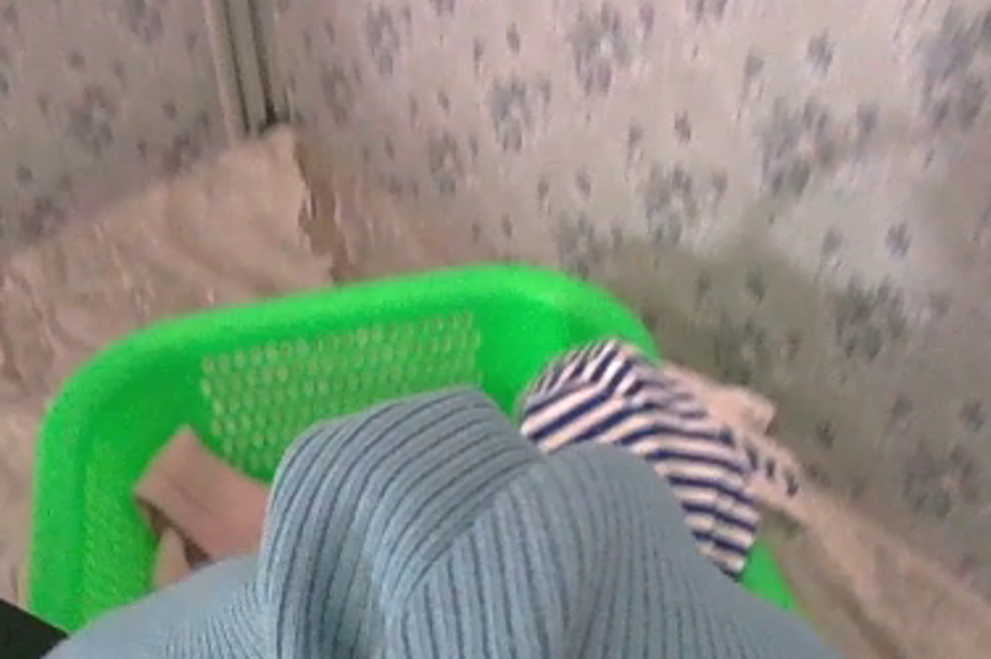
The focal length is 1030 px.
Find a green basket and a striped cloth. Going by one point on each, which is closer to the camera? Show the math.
Green basket: at (246, 375), depth ~ 49.1 cm
Striped cloth: at (604, 391), depth ~ 40.0 cm
Comparison: 40.0 < 49.1
Closer: striped cloth
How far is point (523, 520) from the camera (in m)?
0.070
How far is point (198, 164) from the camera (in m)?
0.776
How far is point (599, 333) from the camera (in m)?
0.475
